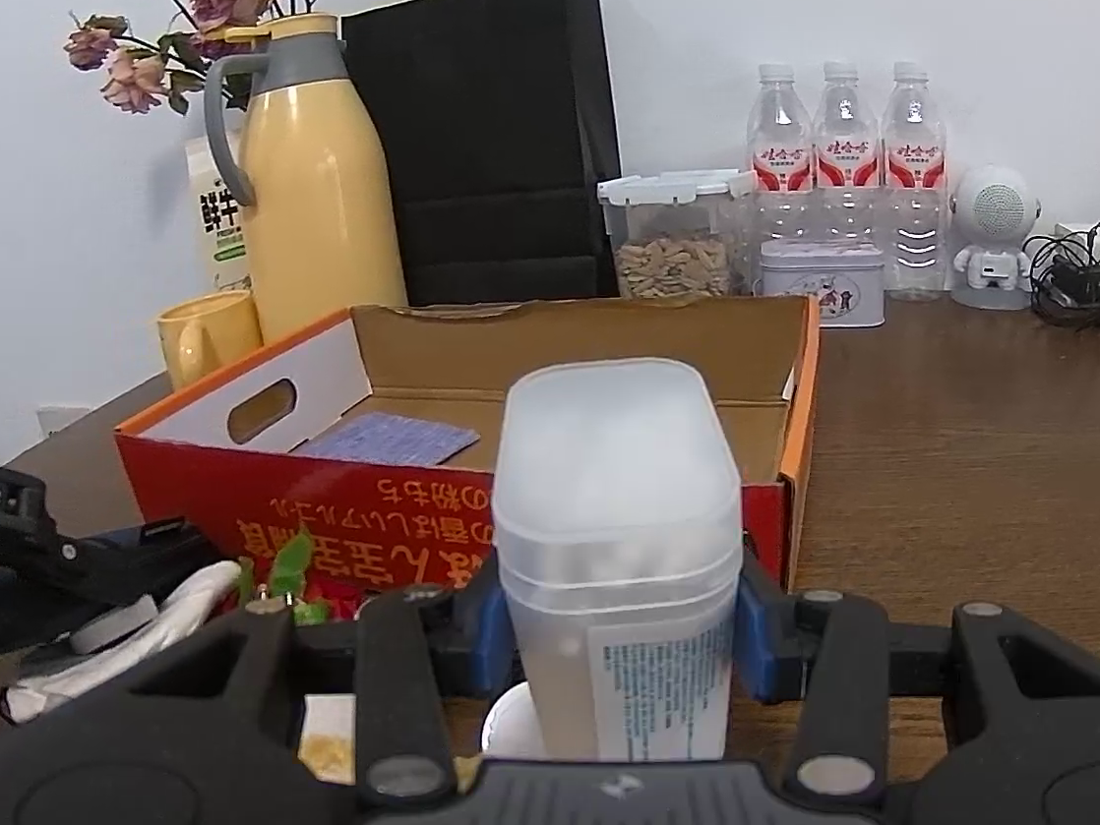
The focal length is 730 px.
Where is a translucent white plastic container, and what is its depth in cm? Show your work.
Pixel: (614, 488)
Endpoints: (498, 564), (741, 557)
Size in the image = √((741 − 498)² + (564 − 557)²) = 243 px
Real size ≈ 3.6 cm
Depth = focal length × real size / size in the image = 730 × 3.6 / 243 = 10.8 cm
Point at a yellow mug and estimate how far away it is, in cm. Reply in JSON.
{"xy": [205, 332], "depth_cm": 53.8}
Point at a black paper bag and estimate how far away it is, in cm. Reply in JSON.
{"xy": [483, 88], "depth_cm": 61.1}
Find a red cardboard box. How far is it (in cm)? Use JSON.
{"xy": [210, 457], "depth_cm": 28.0}
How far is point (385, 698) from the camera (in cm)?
6.9
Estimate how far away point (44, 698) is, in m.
0.172
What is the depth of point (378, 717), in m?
0.065
